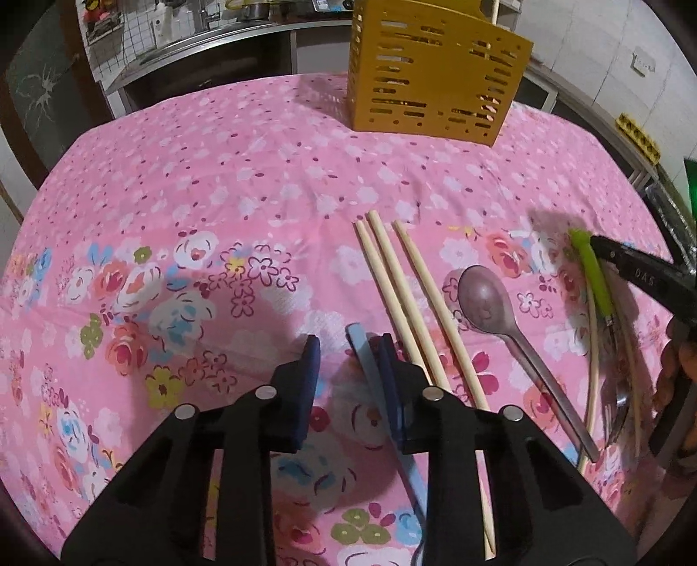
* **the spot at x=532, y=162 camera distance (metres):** 0.22
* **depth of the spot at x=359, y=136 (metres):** 0.21
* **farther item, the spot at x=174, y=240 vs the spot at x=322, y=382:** spot at x=174, y=240
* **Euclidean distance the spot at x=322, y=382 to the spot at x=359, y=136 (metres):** 0.19
